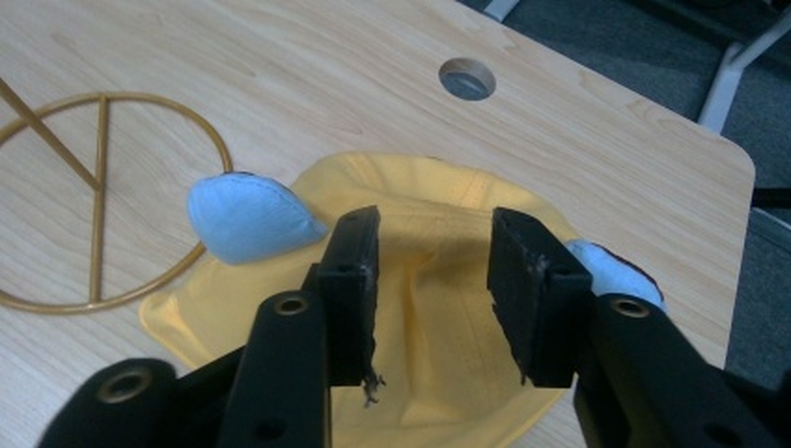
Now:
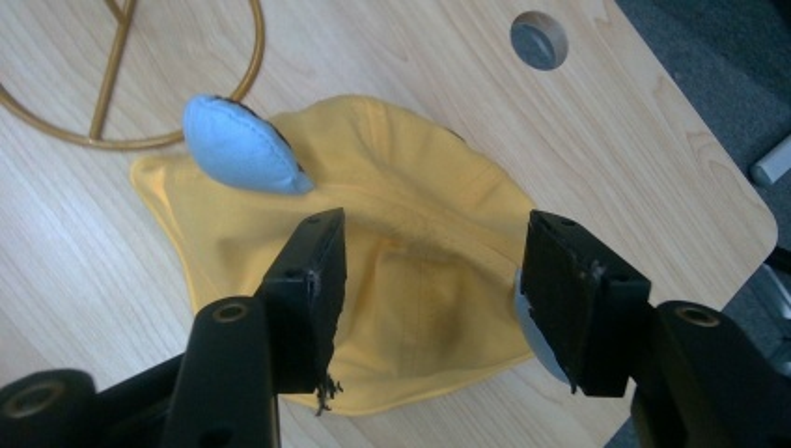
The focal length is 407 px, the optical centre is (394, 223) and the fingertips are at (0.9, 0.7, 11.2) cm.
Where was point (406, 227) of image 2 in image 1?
[429, 231]
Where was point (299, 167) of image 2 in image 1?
[310, 212]
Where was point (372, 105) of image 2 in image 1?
[351, 155]
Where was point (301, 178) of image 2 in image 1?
[315, 221]
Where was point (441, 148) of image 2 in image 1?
[426, 171]
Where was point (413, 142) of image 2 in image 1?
[400, 174]
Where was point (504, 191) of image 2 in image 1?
[499, 187]
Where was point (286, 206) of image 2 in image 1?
[309, 257]
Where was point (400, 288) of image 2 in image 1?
[445, 309]
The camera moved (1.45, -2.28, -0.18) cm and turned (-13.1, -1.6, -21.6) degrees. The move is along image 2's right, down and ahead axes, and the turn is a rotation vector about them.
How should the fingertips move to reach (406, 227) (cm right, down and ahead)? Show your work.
Same point in image 1: (429, 231)
Lens distortion: small
Without the rotation = (429, 231) rotated by (13.1, 1.6, 21.6) degrees = (453, 154)
Parallax in y = 154 - 227 = -73 px
Pixels from centre = 154 - 223 = -69 px
Depth = (focal length * move down - pixels from centre * move ahead) / parallax = (407 * (-2.28) - (-69) * (-0.18)) / (-73) = (-927.96 - 12.42) / (-73) = -940.38 / (-73) = 12.9 cm
Right of the camera = (x - centre x) * depth / focal length = (406 - 394) * 12.9 / 407 = 0.4 cm
Down from the camera = (y - centre y) * depth / focal length = (227 - 223) * 12.9 / 407 = 0.1 cm
From the fingertips = (right, down, depth) - fingertips = (0.4, 0.1, 12.9) - (0.9, 0.7, 11.2) = (-0.5, -0.6, 1.7) cm
Between the fingers? no
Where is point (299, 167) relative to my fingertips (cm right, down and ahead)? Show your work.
Same point in image 1: (310, 212)
Lens distortion: small
Without the rotation = (310, 212) rotated by (13.1, 1.6, 21.6) degrees = (346, 89)
Parallax in y = 89 - 167 = -78 px
Pixels from centre = 89 - 223 = -134 px
Depth = (focal length * move down - pixels from centre * move ahead) / parallax = (407 * (-2.28) - (-134) * (-0.18)) / (-78) = (-927.96 - 24.12) / (-78) = -952.08 / (-78) = 12.2 cm
Right of the camera = (x - centre x) * depth / focal length = (299 - 394) * 12.2 / 407 = -2.8 cm
Down from the camera = (y - centre y) * depth / focal length = (167 - 223) * 12.2 / 407 = -1.7 cm
From the fingertips = (right, down, depth) - fingertips = (-2.8, -1.7, 12.2) - (0.9, 0.7, 11.2) = (-3.7, -2.4, 1.0) cm
Between the fingers? no
